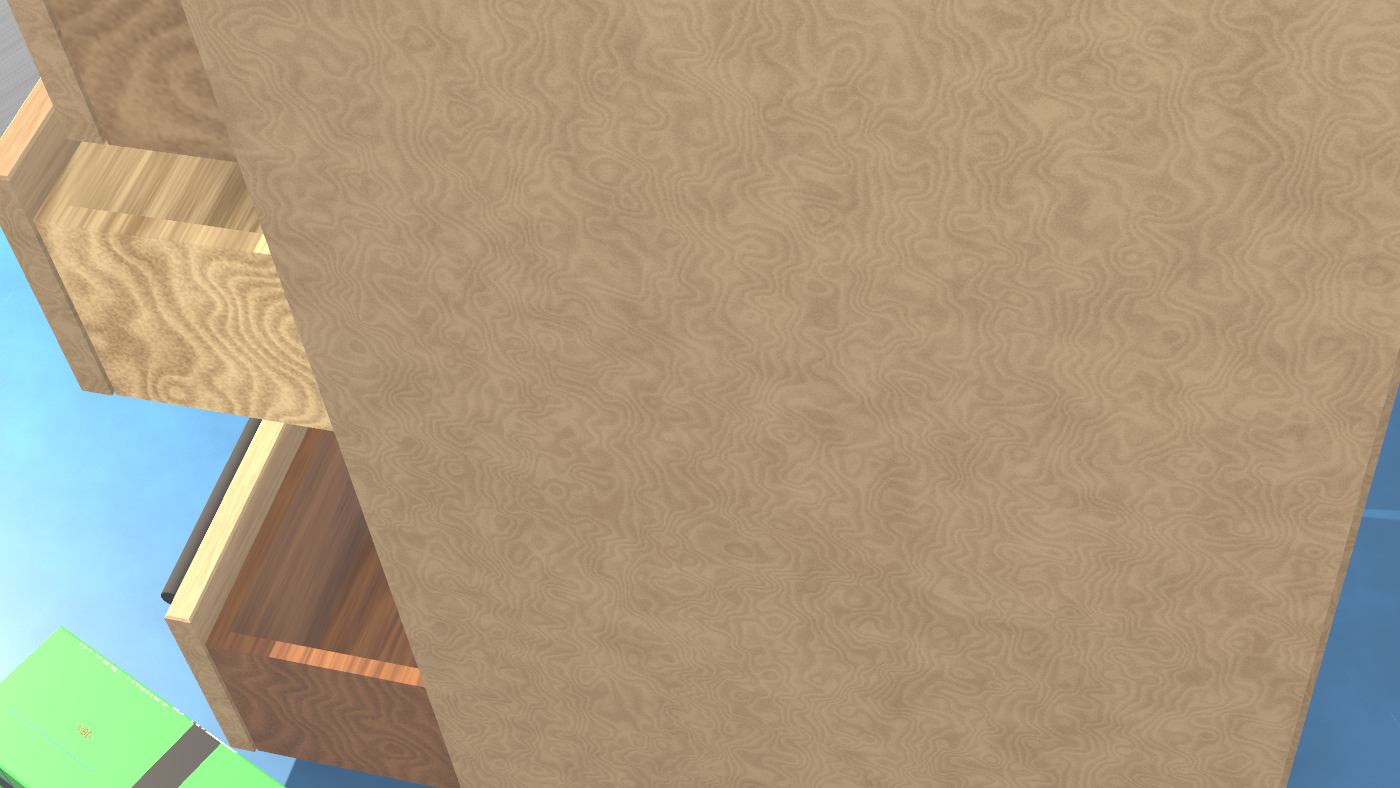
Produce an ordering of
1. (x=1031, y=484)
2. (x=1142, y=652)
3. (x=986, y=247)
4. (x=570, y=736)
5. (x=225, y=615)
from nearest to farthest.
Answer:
(x=986, y=247), (x=1031, y=484), (x=1142, y=652), (x=570, y=736), (x=225, y=615)

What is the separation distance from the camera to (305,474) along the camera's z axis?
0.930 meters

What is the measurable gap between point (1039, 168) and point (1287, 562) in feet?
0.532

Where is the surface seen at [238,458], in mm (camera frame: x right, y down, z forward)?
(-215, 30, 974)

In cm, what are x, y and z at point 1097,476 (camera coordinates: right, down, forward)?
(11.1, 2.3, 58.2)

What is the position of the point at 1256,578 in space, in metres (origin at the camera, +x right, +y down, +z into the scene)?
(0.160, 0.053, 0.599)

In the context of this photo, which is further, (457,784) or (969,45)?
(457,784)

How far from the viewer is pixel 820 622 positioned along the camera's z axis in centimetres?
68.0

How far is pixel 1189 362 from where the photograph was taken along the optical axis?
0.535m

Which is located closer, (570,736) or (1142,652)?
(1142,652)

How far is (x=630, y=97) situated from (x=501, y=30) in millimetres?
35

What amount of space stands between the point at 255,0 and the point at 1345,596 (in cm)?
63.7

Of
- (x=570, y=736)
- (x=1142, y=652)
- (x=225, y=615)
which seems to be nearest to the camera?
(x=1142, y=652)

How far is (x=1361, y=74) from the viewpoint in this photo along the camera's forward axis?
1.475 ft

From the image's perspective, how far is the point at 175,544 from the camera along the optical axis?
1045 millimetres

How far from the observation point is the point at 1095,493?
0.588 meters

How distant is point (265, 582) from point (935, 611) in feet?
1.189

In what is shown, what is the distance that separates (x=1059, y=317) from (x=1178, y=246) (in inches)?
1.65

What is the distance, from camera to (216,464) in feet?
3.527

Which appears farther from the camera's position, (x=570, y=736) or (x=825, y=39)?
(x=570, y=736)

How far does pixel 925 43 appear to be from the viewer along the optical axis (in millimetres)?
475

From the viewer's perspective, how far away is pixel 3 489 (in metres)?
1.076

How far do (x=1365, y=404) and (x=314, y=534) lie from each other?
547 millimetres
